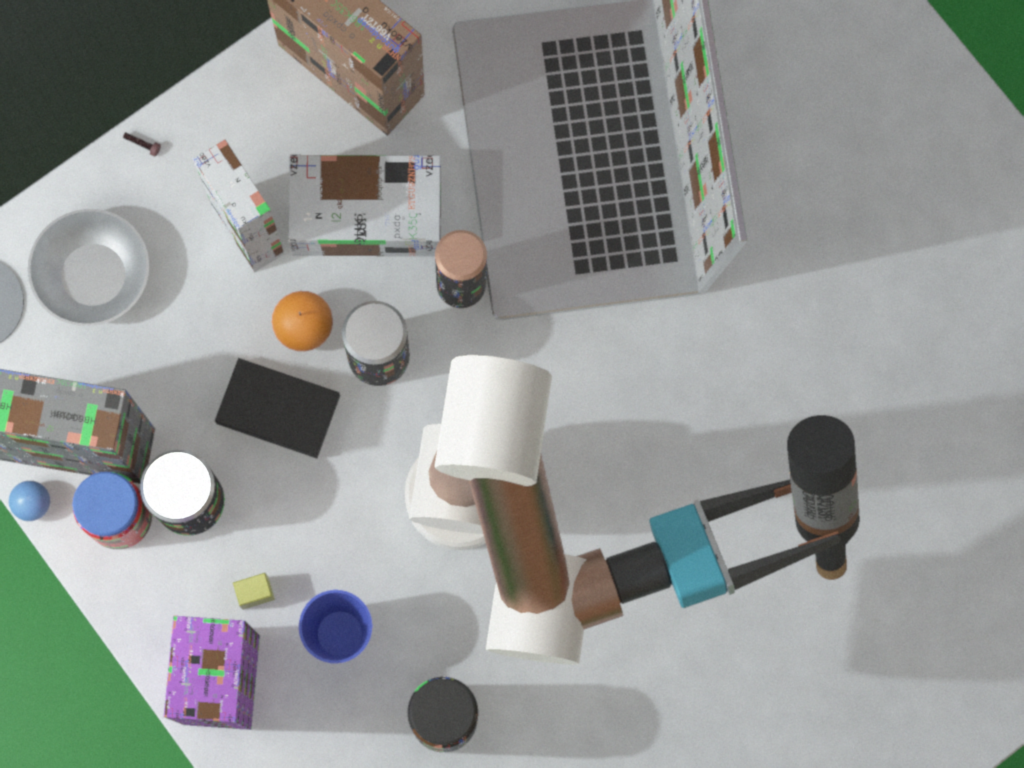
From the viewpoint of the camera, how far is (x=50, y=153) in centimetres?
315.8

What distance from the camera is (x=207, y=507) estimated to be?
7.506 feet

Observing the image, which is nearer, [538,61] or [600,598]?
[600,598]

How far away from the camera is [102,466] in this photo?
230.7 centimetres

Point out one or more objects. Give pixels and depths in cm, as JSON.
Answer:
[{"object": "box", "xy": [212, 673], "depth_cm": 219.4}, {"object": "can", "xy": [376, 343], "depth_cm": 230.4}]

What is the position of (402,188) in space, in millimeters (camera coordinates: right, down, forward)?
(-115, -205, 2395)

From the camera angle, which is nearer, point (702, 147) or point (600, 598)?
point (600, 598)

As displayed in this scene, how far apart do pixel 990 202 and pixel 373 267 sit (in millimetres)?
672

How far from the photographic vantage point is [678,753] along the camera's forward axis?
235.1 cm

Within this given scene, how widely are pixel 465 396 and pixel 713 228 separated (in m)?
0.522

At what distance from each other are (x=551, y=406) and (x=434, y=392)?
12.5 cm

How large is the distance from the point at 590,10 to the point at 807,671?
75.2 centimetres

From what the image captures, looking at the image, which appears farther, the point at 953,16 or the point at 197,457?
the point at 953,16

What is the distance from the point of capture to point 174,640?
7.215ft

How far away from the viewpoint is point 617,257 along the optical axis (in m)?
2.440

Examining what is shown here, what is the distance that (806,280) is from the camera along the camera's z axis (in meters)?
2.452

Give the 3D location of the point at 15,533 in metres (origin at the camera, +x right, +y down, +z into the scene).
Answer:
(-0.691, 0.208, 3.170)

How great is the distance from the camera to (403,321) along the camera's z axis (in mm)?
2312
